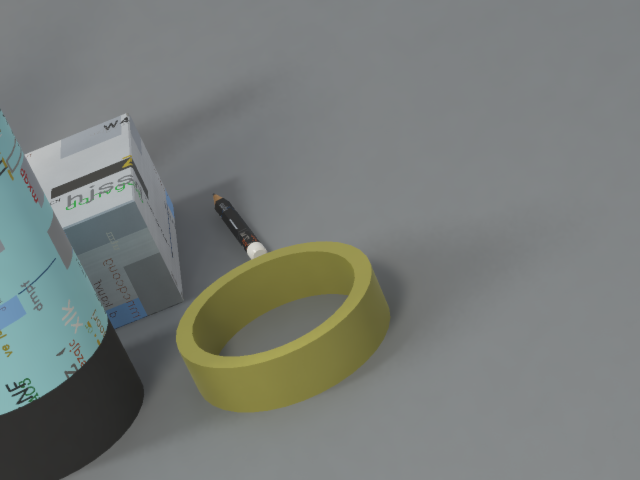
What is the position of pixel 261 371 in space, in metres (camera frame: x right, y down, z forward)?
(-0.024, 0.054, 0.701)

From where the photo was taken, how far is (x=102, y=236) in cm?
79.7

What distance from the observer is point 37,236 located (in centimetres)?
69.8

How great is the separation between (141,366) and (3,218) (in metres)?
0.128

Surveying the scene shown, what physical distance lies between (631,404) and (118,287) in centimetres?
28.4

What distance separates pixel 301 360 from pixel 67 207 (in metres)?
0.172

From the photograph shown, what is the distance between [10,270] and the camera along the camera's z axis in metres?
0.687

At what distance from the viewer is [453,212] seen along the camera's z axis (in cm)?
79.7

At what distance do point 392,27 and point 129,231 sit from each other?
282 millimetres

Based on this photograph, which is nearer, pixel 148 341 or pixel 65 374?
pixel 65 374

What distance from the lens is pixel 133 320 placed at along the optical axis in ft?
2.689

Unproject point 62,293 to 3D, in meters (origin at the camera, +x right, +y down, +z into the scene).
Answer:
(-0.108, 0.022, 0.709)

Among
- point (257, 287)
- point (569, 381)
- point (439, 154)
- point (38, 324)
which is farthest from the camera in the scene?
point (439, 154)

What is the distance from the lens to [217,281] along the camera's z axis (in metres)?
0.772

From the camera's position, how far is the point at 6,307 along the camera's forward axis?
0.690 m

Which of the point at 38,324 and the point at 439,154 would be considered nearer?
the point at 38,324

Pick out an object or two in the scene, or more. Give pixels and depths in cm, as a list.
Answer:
- pencil [238,227]: 84.7 cm

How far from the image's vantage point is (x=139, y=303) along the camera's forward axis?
0.816 meters
